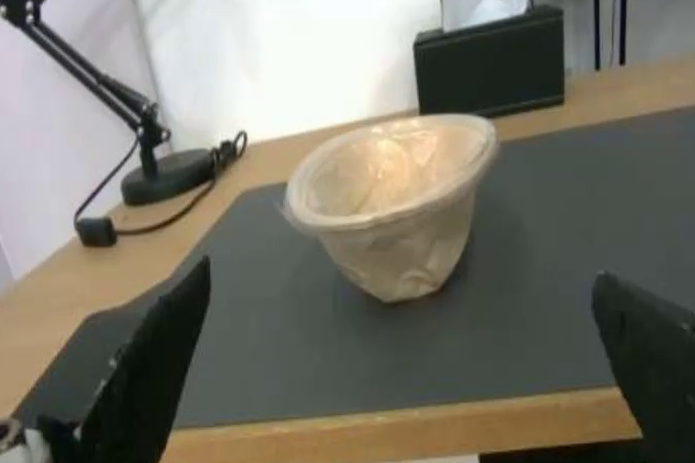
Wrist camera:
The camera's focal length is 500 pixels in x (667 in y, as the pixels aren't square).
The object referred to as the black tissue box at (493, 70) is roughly 19.6 cm long.
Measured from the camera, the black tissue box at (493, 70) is 67.3 cm away.
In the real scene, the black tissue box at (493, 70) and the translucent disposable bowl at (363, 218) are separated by 47.2 cm, point to point.
